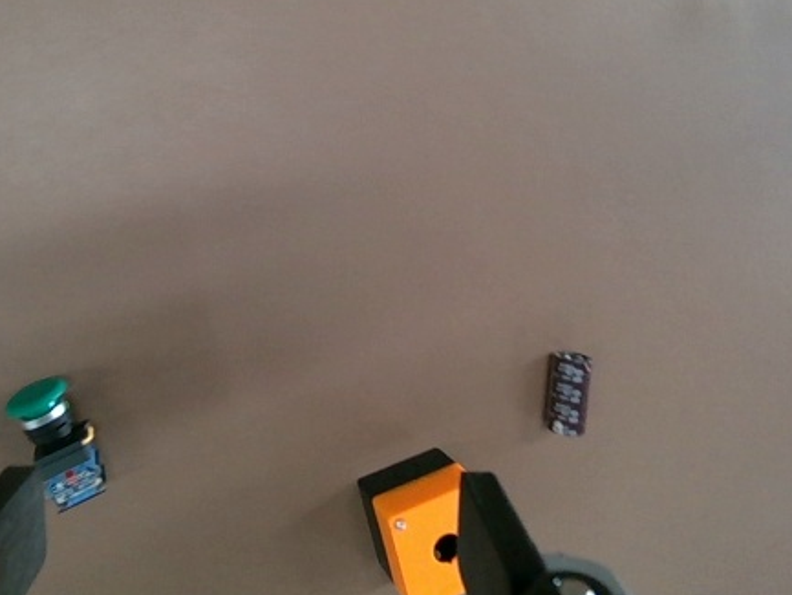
Query: Along the gripper's pointing direction, how far is the fingertip plane from the green-capped button at column 41, row 394?
A. 280 mm
B. 567 mm
Result: A
Query: How far do the fingertips need to slide left or right to match up with the green-capped button at column 41, row 394?
A. right by 154 mm
B. left by 154 mm
Result: B
